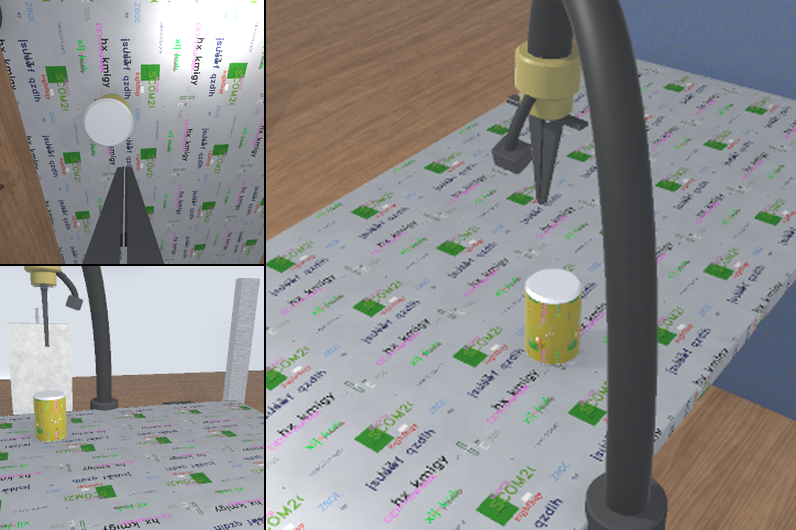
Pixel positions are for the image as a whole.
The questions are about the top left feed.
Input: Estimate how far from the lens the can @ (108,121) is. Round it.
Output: about 20 centimetres
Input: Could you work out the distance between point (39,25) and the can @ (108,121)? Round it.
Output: about 22 centimetres
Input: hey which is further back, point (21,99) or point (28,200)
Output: point (28,200)
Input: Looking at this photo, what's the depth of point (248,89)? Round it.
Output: about 31 centimetres
